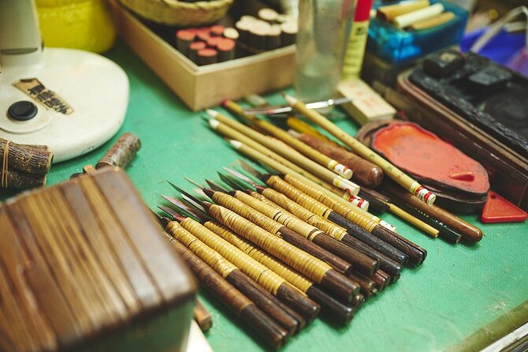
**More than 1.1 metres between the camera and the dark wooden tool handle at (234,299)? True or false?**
false

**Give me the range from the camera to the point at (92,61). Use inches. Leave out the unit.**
25.9

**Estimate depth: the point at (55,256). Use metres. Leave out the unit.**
0.395

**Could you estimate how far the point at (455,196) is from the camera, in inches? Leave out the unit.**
23.0

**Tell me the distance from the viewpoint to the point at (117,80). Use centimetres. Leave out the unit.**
64.8

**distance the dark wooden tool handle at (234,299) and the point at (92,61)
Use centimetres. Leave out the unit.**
28.4

